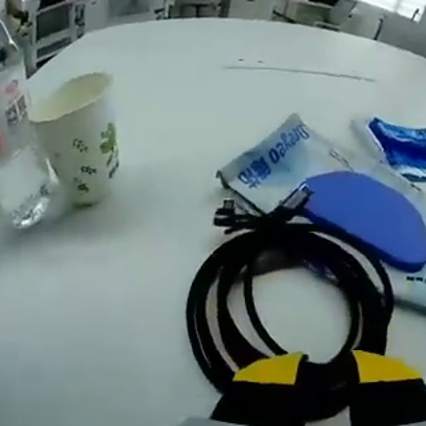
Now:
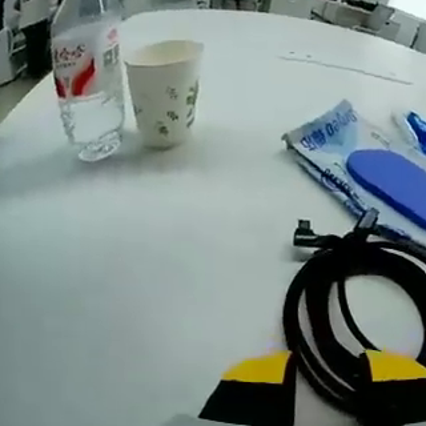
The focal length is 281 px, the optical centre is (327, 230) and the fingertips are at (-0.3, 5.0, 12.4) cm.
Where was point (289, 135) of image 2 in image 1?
[223, 173]
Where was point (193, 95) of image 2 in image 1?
[109, 140]
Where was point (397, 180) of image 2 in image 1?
[360, 209]
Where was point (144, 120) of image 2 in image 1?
[63, 178]
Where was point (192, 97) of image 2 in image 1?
[108, 143]
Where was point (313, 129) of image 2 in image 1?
[253, 159]
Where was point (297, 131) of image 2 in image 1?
[232, 165]
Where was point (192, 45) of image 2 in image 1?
[103, 81]
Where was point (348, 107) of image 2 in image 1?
[297, 122]
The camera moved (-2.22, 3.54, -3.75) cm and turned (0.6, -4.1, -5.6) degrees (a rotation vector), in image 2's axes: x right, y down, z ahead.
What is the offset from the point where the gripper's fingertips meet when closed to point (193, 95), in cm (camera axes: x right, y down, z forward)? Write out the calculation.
In image 1: (109, 140)
Lens distortion: too large to triangulate
Depth: about 18.7 cm
Right of the camera: about -10.7 cm
Down from the camera: about -10.8 cm
From the fingertips = (right, down, depth) - fingertips = (-10.7, -10.8, 18.7) - (-0.3, 5.0, 12.4) = (-10.4, -15.8, 6.3) cm
Would closing now pinch that exact spot? no
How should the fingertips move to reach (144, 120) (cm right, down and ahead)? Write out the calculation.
In image 1: (63, 178)
Lens distortion: large, but it has little effect on this depth
Without the rotation = (63, 178) rotated by (-0.6, 4.1, 5.6) degrees = (105, 161)
Parallax in y = 161 - 120 = 41 px
Pixels from centre = 161 - 230 = -69 px
Depth = (focal length * move down - pixels from centre * move ahead) / parallax = (281 * 3.54 - (-69) * (-3.75)) / 41 = (994.74 - 258.75) / 41 = 735.99 / 41 = 18.0 cm
Right of the camera: about -14.9 cm
Down from the camera: about -9.0 cm
From the fingertips = (right, down, depth) - fingertips = (-14.9, -9.0, 18.0) - (-0.3, 5.0, 12.4) = (-14.6, -14.0, 5.6) cm
Would closing now pinch that exact spot? no
